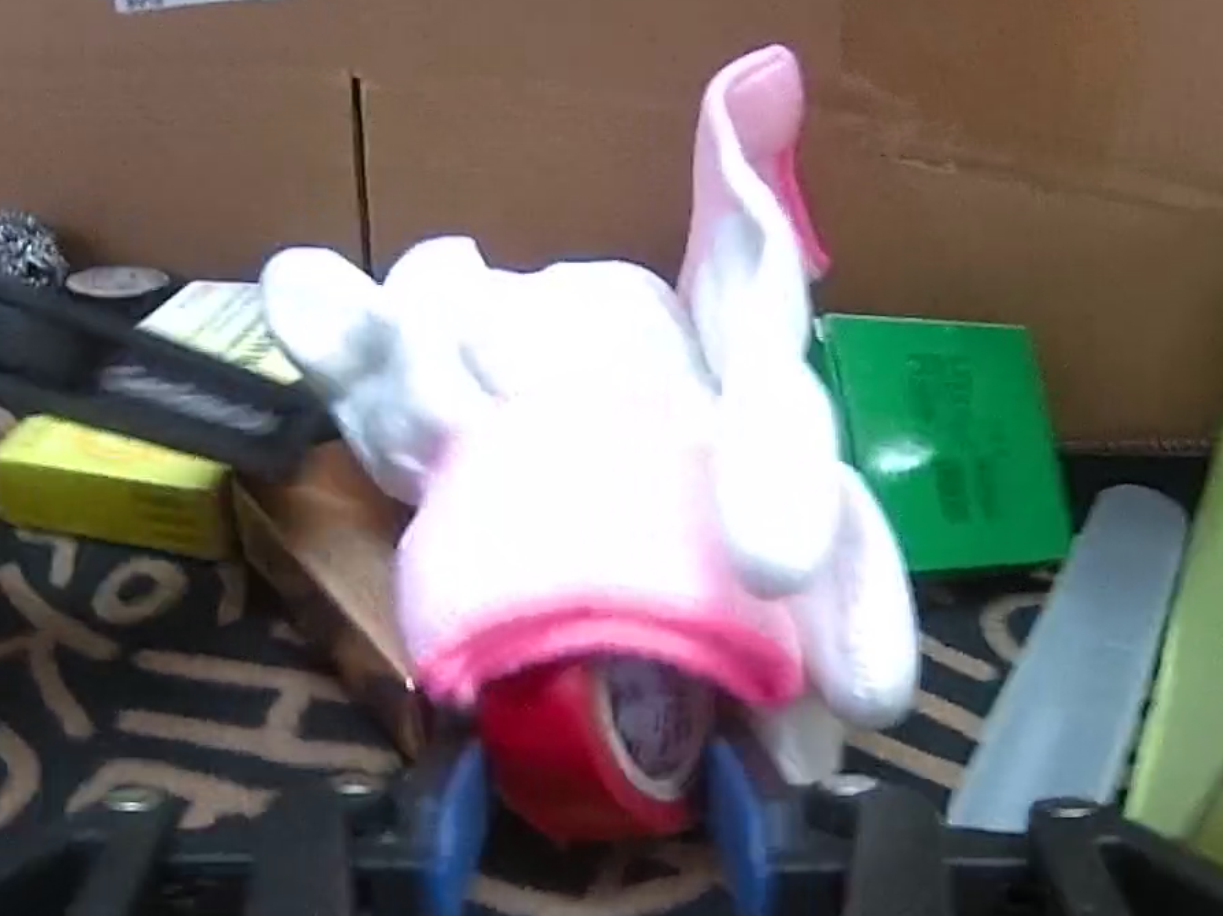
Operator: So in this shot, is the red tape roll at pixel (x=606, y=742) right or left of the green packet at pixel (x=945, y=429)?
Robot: left
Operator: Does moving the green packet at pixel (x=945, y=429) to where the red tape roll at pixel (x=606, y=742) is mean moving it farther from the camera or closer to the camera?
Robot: closer
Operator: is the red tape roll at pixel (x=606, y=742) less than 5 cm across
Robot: Yes
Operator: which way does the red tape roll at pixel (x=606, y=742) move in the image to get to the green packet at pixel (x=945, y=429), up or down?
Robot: up
